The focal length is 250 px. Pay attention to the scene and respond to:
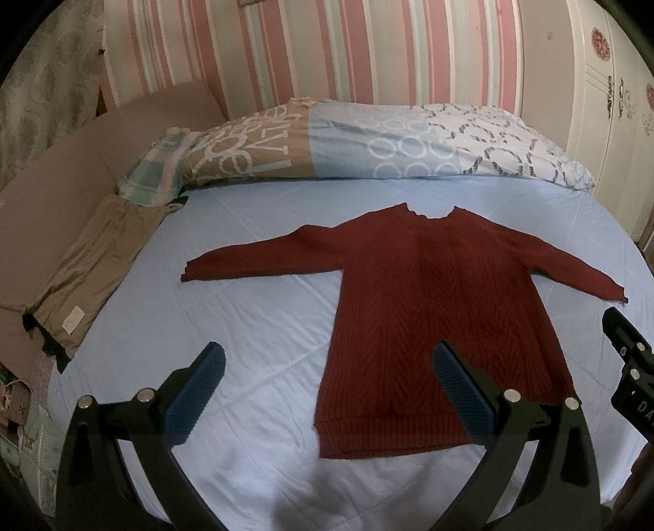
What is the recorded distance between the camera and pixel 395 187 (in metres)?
0.72

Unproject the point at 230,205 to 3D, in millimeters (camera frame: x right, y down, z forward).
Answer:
(-317, -203, 761)

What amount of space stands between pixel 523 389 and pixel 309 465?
0.32 m

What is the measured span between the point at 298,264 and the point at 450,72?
5.322 ft

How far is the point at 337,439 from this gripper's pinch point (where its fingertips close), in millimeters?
222

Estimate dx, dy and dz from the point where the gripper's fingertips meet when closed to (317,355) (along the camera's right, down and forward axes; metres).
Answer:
(-0.015, 0.100, 0.240)

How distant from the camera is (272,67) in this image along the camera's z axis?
1.25 meters

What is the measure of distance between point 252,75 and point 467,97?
1.46 meters

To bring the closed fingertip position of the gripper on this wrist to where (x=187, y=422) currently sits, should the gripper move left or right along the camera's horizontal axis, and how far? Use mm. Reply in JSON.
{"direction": "left", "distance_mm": 51}

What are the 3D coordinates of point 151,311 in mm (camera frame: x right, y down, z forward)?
(-406, 101, 470)

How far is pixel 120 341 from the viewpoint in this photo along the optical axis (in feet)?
1.35

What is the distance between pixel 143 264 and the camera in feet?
1.99

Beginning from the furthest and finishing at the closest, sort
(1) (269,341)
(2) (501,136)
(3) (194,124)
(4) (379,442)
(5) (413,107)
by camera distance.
(3) (194,124) > (5) (413,107) > (2) (501,136) > (1) (269,341) > (4) (379,442)

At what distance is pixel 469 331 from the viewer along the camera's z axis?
0.35m

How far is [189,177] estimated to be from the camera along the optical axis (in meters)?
0.89

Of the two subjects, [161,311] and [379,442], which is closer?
[379,442]

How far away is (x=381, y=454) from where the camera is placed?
245 mm

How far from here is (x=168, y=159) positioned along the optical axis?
0.89 m

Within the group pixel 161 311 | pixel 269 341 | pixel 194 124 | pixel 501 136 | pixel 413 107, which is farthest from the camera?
pixel 194 124

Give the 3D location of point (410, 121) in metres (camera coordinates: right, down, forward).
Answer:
(0.317, -0.560, 0.811)

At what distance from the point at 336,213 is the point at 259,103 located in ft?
4.56

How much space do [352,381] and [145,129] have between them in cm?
144.2

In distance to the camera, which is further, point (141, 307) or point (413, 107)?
point (413, 107)

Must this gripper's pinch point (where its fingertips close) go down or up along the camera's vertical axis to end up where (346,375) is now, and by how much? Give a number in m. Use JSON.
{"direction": "down", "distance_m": 0.115}

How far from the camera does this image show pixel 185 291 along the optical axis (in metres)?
0.51

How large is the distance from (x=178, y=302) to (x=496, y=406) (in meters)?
0.57

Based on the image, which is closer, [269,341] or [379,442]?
[379,442]
